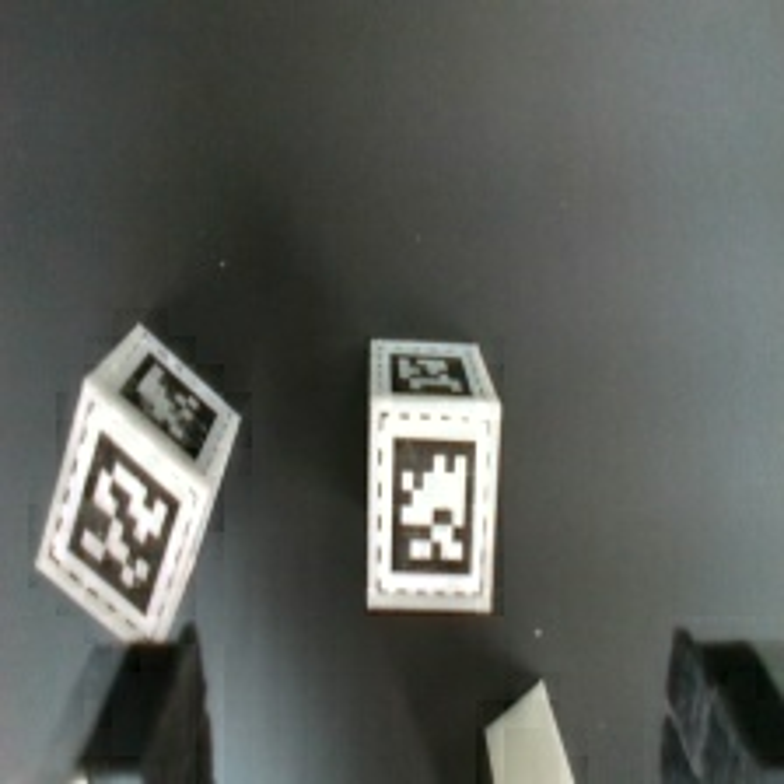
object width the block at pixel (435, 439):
3.0 centimeters.
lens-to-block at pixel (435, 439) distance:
12.9 centimeters.
